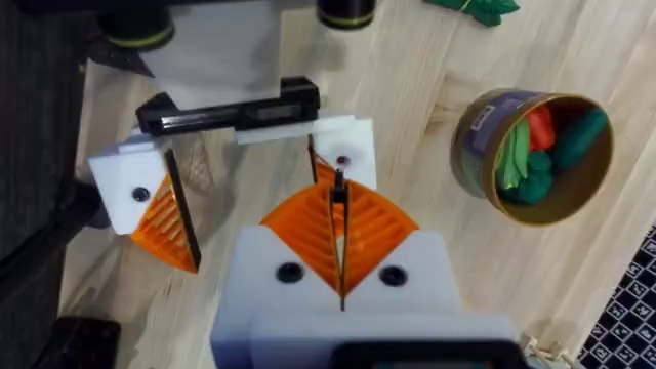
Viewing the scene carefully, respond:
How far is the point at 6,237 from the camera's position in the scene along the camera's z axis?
1.26 meters

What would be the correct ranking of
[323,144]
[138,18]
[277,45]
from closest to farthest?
1. [138,18]
2. [277,45]
3. [323,144]

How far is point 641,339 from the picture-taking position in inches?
51.49

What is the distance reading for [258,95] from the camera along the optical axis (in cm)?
20.2

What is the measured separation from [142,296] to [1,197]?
1.16 meters

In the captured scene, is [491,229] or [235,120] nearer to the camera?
[235,120]

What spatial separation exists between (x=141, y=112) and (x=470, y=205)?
1.347 feet

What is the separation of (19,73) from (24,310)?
84.6cm

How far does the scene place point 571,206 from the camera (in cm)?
40.4

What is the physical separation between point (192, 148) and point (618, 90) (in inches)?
20.70

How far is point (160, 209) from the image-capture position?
0.24 metres

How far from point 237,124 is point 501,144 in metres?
0.26

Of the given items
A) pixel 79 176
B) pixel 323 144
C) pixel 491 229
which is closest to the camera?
pixel 323 144

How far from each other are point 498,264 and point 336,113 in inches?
16.26

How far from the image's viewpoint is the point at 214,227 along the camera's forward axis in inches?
17.10

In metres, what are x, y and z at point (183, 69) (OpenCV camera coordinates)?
(-0.064, -0.047, 0.161)

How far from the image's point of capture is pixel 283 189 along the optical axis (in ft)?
1.43

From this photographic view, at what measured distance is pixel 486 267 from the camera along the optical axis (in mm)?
527

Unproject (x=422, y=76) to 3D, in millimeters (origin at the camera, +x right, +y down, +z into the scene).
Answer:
(102, -115, 421)

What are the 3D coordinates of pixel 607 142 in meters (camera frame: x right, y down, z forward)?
(0.278, -0.036, 0.378)

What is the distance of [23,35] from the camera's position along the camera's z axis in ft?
3.60

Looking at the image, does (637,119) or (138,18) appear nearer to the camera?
(138,18)

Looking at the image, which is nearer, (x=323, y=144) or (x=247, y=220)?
(x=323, y=144)
